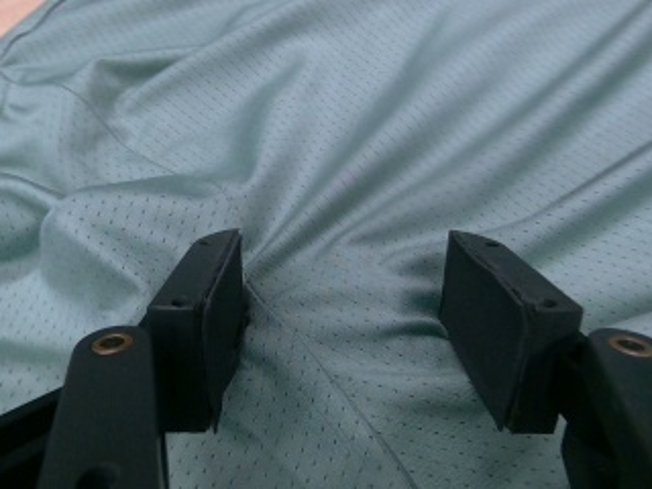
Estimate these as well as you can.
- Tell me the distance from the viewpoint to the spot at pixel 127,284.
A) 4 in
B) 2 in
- A
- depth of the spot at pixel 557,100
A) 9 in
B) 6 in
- B
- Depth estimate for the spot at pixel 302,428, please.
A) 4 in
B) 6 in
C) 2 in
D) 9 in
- A
